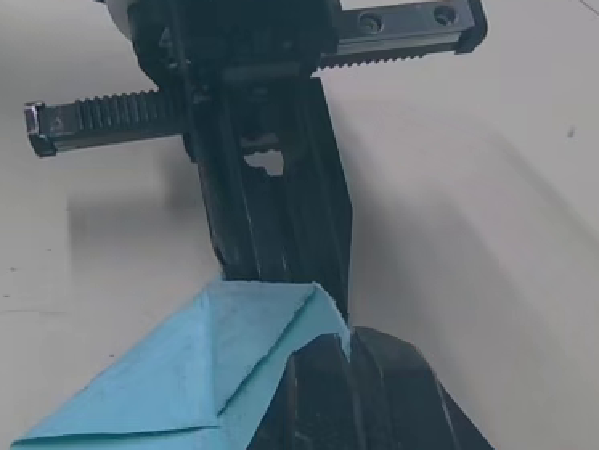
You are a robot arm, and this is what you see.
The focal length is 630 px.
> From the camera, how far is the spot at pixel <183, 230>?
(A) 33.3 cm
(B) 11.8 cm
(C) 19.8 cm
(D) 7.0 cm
(C) 19.8 cm
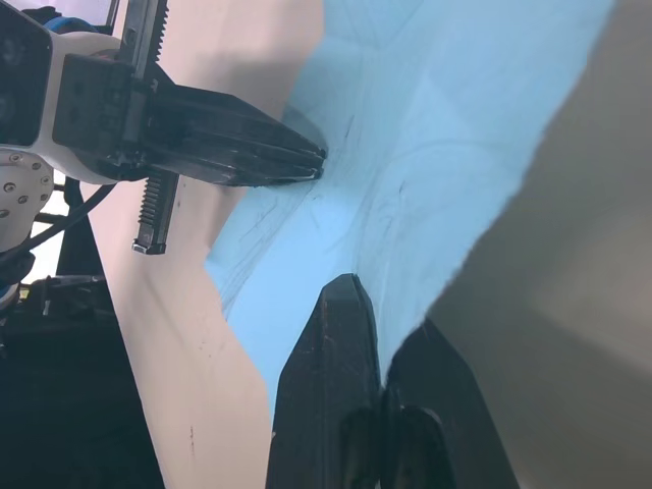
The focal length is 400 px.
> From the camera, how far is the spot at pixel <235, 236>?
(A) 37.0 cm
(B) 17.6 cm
(B) 17.6 cm
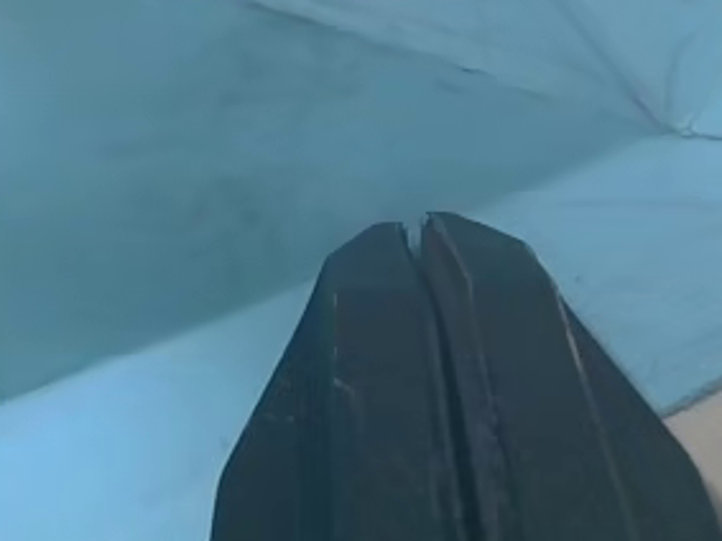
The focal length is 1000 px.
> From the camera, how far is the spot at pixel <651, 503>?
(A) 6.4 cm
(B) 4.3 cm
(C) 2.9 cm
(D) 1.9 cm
(A) 6.4 cm
